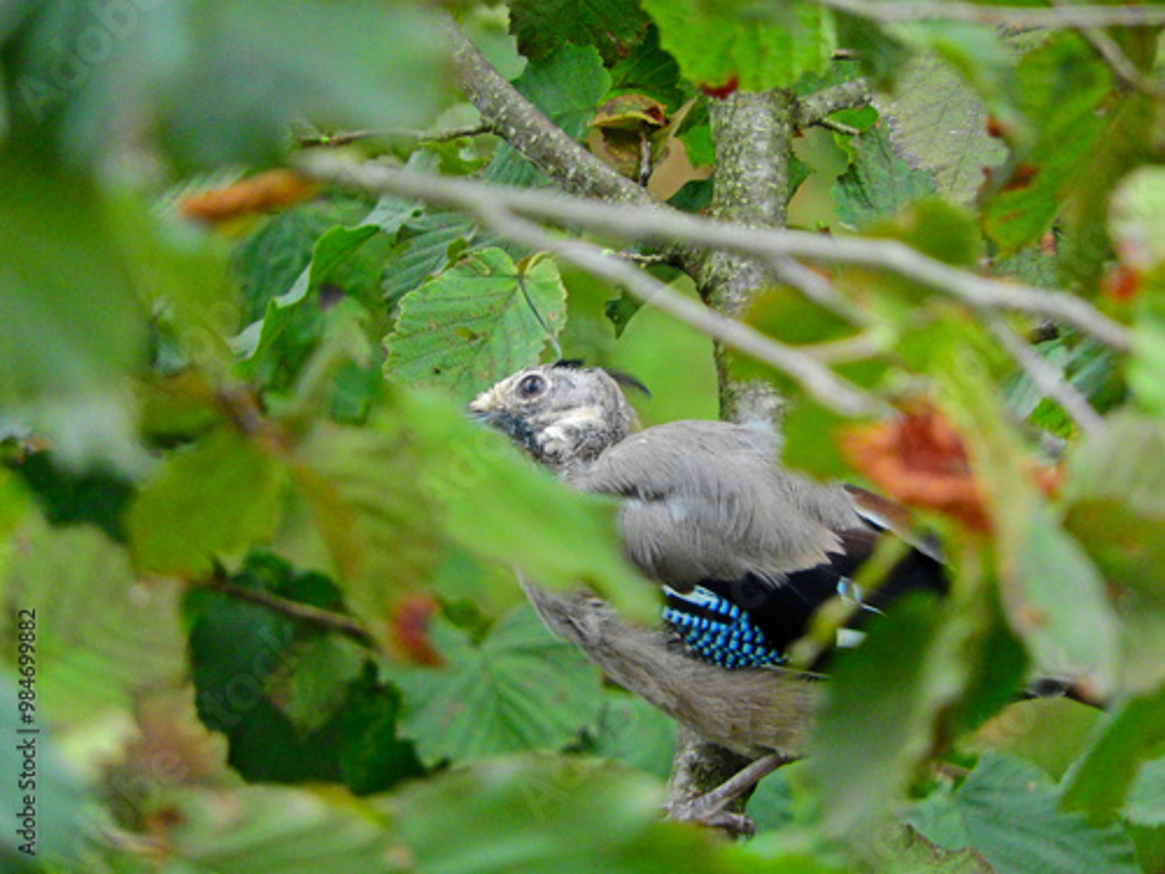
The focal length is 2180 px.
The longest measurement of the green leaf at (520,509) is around 11.2 cm.
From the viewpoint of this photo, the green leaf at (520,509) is 74.1 cm away.
